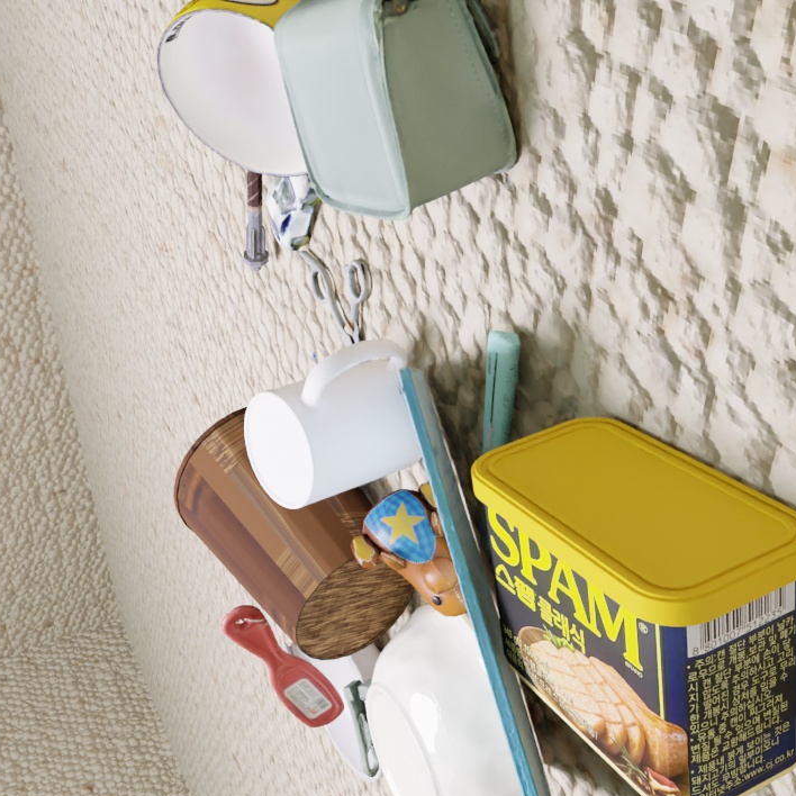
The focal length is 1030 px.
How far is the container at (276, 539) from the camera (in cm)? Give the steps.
Opposite edges: (204, 432), (386, 632)
Physical size across the view: about 20.4 cm
Size in the image = sqrt((386 - 204)^2 + (632 - 432)^2) = 270 px
Distance = focal length * physical size / size in the image = 1030 * 20.4 / 270 = 77.8 cm
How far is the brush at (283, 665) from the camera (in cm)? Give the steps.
Opposite edges: (228, 613), (334, 721)
Physical size across the view: about 11.8 cm
Size in the image = sqrt((334 - 228)^2 + (721 - 613)^2) = 151 px
Distance = focal length * physical size / size in the image = 1030 * 11.8 / 151 = 80.5 cm
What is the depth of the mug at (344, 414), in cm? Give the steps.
Opposite edges: (247, 455), (404, 396)
Physical size across the view: about 10.4 cm
Size in the image = sqrt((404 - 247)^2 + (455 - 396)^2) = 168 px
Distance = focal length * physical size / size in the image = 1030 * 10.4 / 168 = 63.8 cm
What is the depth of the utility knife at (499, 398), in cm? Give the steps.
Opposite edges: (504, 330), (497, 447)
Physical size across the view: about 6.4 cm
Size in the image = sqrt((504 - 497)^2 + (447 - 330)^2) = 117 px
Distance = focal length * physical size / size in the image = 1030 * 6.4 / 117 = 56.3 cm
